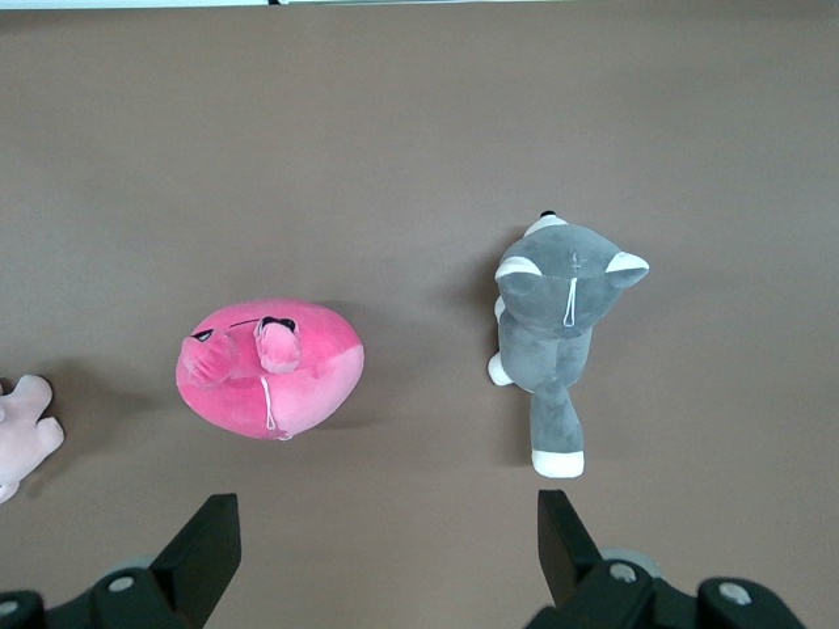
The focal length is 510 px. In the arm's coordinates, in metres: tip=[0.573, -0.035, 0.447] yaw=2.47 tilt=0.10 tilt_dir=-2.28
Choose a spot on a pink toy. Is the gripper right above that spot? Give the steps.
Pink toy: pixel (269, 367)
Where the gripper would land: (409, 359)
Gap right in the picture: about -0.117 m
Gap up in the picture: about 0.013 m
Picture right, in the arm's axes = (cos(yaw), sin(yaw)) = (cos(2.47), sin(2.47)) = (-0.783, 0.622)
Picture up, in the arm's axes = (-sin(yaw), cos(yaw)) = (-0.622, -0.783)
Move = gap right * picture right + gap up * picture up = -0.117 * (-0.783, 0.622) + 0.013 * (-0.622, -0.783) = (0.084, -0.083) m
Goal = tip + move = (0.573, -0.035) + (0.084, -0.083) = (0.657, -0.118) m
Length of the move = sqrt(0.084^2 + (-0.083)^2) = 0.118 m
Lined up (within 0.02 m)? 0.118 >= 0.02, so no
